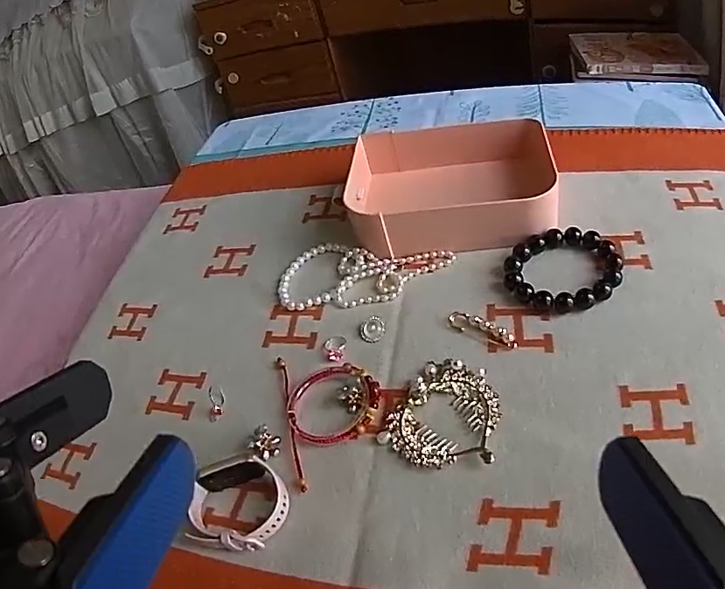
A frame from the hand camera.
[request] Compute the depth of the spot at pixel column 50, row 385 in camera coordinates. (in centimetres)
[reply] Around 12.6 centimetres.
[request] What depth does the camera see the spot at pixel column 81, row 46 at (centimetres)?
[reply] About 126.5 centimetres from the camera.
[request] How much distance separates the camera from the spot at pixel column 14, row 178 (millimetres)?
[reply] The spot at pixel column 14, row 178 sits about 1679 millimetres away.
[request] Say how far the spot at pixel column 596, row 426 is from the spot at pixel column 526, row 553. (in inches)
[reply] I get 3.6 inches.
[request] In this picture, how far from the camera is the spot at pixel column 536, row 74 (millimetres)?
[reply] The spot at pixel column 536, row 74 sits about 1150 millimetres away.
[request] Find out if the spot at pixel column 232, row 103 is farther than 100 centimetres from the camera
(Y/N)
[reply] Y
